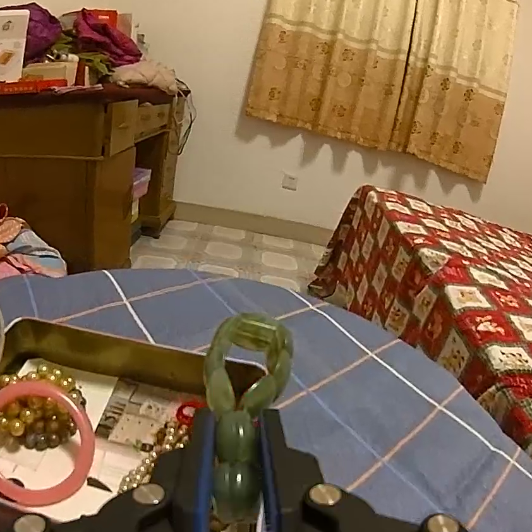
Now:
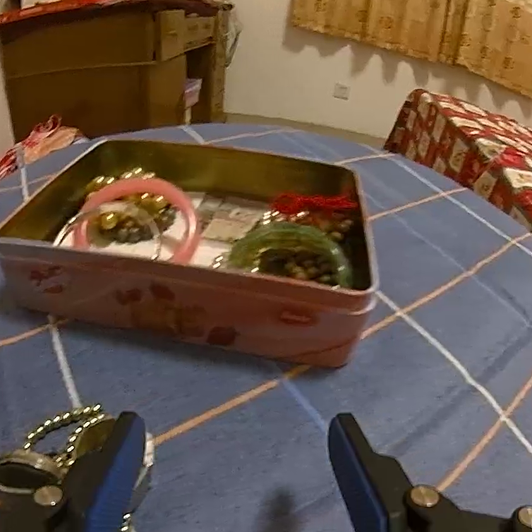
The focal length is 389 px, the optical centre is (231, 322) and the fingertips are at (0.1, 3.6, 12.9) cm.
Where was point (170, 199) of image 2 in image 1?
[70, 411]
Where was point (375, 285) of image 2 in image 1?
out of view
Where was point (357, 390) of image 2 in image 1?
out of view
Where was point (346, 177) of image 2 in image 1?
[257, 377]
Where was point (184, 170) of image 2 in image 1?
[98, 348]
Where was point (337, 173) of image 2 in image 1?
[249, 372]
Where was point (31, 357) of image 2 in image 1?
out of view
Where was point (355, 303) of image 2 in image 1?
out of view
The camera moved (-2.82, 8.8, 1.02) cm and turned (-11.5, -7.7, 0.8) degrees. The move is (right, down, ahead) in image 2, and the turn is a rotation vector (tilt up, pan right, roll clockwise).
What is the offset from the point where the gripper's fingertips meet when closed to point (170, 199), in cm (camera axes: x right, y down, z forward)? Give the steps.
In image 1: (70, 411)
Lens distortion: too large to triangulate
Depth by eye ~ 24.0 cm
Right of the camera ~ -3.9 cm
Down from the camera ~ -7.9 cm
From the fingertips = (right, down, depth) - fingertips = (-3.9, -7.9, 24.0) - (0.1, 3.6, 12.9) = (-4.0, -11.5, 11.1) cm
Is that point where the fingertips would close? no
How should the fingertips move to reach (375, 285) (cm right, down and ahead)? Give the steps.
In image 1: out of view, so can't triangulate
Depth by eye ~ 16.3 cm
Right of the camera ~ 6.4 cm
Down from the camera ~ -1.6 cm
From the fingertips = (right, down, depth) - fingertips = (6.4, -1.6, 16.3) - (0.1, 3.6, 12.9) = (6.3, -5.2, 3.4) cm
Is that point where the fingertips would close? no
